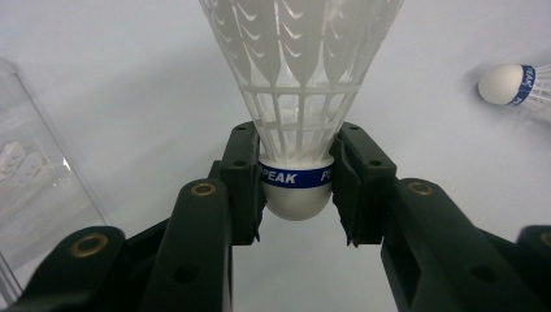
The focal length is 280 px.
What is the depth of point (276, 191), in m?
0.087
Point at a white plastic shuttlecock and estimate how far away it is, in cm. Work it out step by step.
Position in the image: (515, 85)
Edge pixels: (514, 106), (515, 64)
Apparent size = sqrt((515 - 514)^2 + (106 - 64)^2) = 42 px
Actual size ≈ 2.6 cm
Depth = focal length * actual size / apparent size = 280 * 2.6 / 42 = 17.3 cm
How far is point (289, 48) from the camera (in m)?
0.061
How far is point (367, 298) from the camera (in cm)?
16.2
